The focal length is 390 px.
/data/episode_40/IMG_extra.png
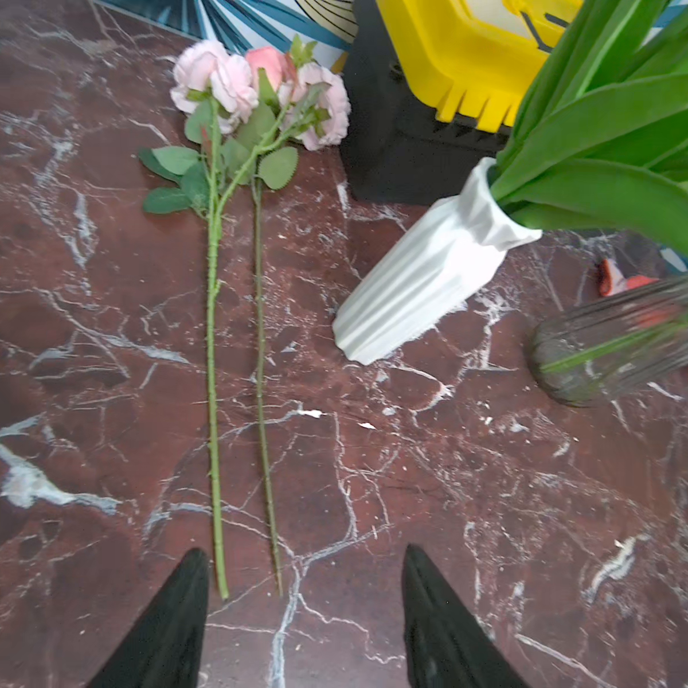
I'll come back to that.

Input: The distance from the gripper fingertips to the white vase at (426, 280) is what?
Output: 0.197 m.
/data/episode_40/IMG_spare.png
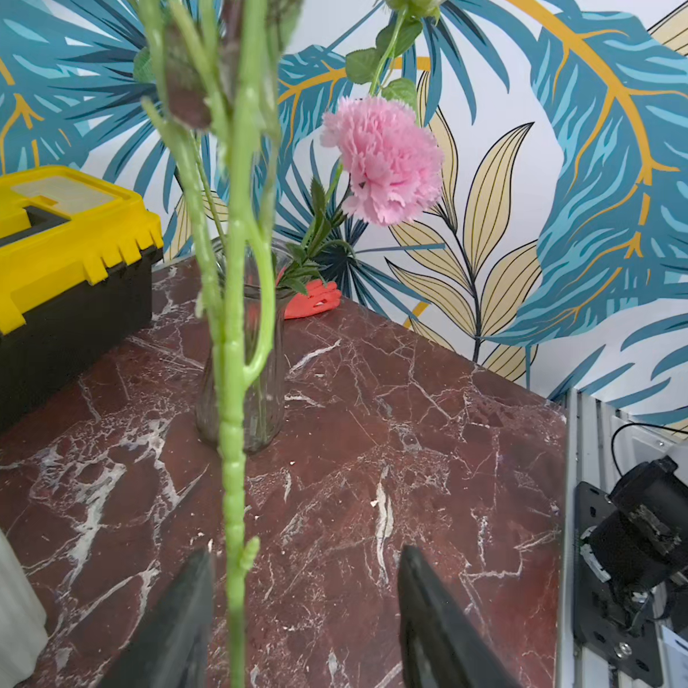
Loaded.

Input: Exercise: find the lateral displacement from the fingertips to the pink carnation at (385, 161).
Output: Right: 0.040 m.
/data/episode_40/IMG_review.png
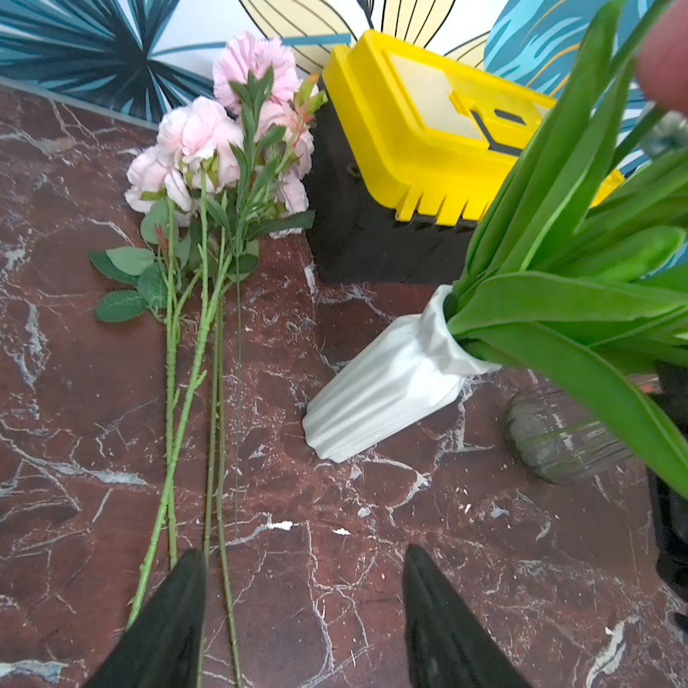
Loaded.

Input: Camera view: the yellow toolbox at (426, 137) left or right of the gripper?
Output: Right.
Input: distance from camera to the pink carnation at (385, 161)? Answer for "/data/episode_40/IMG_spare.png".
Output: 0.190 m.
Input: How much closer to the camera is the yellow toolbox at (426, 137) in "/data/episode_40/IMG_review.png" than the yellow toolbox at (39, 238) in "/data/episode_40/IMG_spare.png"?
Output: 0.062 m.
